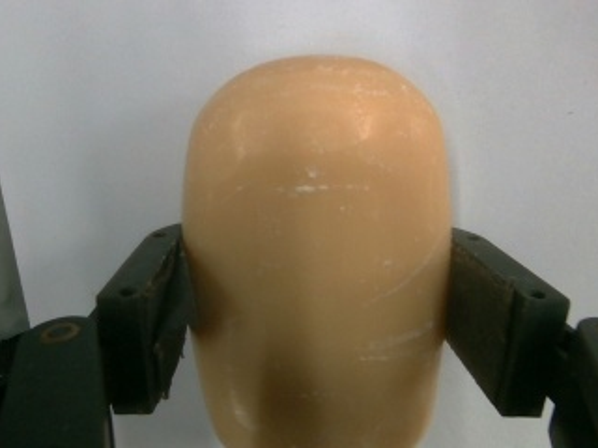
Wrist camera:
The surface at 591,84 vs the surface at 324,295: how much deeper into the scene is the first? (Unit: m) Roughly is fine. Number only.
0.03
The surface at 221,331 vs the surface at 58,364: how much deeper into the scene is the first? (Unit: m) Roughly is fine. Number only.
0.03
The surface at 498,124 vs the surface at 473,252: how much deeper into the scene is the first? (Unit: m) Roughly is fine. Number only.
0.03
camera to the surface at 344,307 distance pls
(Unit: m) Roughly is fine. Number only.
0.08
